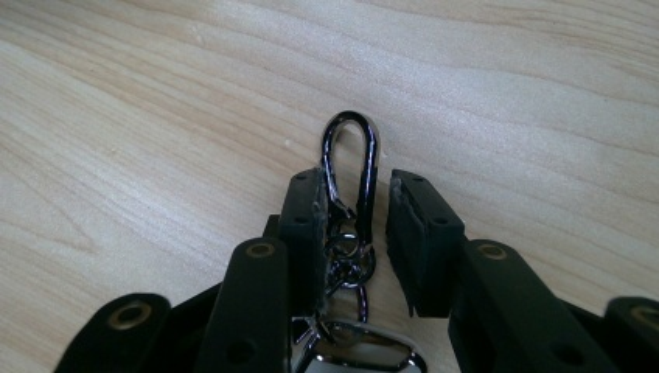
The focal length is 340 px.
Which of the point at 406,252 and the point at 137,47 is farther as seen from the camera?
the point at 137,47

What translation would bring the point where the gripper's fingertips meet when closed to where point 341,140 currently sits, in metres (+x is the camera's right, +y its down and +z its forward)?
(-0.005, -0.022, 0.001)

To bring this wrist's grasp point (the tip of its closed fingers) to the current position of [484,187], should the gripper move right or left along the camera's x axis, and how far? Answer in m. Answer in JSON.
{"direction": "right", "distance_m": 0.043}

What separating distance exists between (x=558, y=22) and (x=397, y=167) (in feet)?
0.24

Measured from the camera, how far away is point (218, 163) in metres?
0.11

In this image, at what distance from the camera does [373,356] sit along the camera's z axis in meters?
0.09

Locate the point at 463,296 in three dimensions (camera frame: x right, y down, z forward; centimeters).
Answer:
(2.8, 2.3, 7.0)

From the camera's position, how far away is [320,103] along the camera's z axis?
0.11 m

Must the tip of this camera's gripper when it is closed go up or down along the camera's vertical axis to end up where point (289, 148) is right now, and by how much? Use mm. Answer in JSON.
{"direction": "up", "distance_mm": 19}

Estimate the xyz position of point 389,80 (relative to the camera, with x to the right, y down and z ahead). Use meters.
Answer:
(0.020, -0.036, 0.114)

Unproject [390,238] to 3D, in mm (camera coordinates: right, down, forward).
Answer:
(17, 14, 92)

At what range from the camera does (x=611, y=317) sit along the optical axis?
0.06m

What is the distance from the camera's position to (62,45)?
11.7 centimetres

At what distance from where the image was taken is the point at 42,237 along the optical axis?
11.5 cm

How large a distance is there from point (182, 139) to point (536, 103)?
12.0cm

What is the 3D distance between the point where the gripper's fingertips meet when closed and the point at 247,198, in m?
0.04

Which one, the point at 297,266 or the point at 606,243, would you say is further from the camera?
the point at 606,243

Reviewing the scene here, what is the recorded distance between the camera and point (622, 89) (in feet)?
0.37

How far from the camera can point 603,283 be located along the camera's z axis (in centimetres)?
10.9

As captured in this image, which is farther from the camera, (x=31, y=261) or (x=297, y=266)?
(x=31, y=261)

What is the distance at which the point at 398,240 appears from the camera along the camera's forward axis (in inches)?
3.42

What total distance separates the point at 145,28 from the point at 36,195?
0.225ft

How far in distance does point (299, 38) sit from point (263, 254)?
8.0 centimetres

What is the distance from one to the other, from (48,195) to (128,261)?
36 mm
